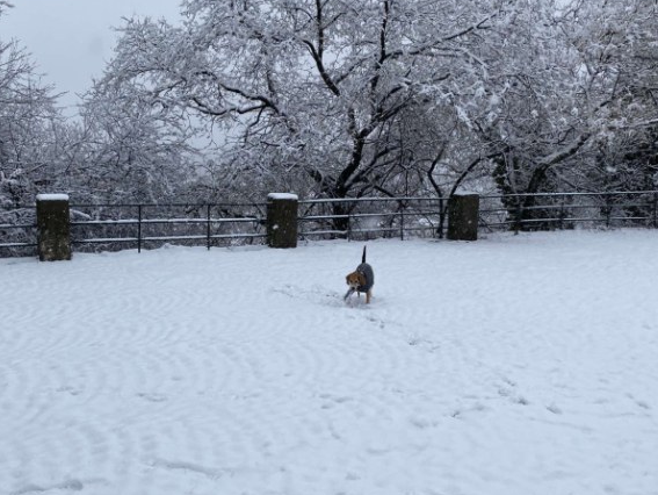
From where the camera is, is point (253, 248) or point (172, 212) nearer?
point (253, 248)

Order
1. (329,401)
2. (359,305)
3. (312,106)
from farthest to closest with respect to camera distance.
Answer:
(312,106), (359,305), (329,401)

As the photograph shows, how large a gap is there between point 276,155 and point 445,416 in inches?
475

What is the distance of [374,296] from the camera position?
32.2 ft

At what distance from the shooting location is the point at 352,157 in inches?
681

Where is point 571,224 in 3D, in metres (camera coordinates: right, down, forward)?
(8.45, -0.80, 21.51)

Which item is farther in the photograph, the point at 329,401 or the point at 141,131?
the point at 141,131

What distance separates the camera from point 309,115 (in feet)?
54.4

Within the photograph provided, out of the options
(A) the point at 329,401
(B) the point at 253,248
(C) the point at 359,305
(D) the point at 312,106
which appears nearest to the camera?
(A) the point at 329,401

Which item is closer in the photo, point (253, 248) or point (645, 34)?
point (253, 248)

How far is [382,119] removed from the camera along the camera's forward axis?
16.7 m

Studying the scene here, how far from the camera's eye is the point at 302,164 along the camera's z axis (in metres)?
16.8

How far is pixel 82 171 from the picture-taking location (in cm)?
1557

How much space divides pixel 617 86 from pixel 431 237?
25.7 feet

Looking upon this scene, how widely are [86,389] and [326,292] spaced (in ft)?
16.5

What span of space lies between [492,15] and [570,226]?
9054mm

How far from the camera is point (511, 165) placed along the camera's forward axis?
64.9 feet

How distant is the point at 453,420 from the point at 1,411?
3.99m

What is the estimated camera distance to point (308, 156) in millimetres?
16247

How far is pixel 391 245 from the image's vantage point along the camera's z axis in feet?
49.4

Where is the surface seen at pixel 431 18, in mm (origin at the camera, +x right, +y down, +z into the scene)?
(2618, -5925, 15562)

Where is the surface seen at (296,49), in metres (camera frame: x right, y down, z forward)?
(-0.89, -5.36, 16.06)

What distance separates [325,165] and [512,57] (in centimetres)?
573
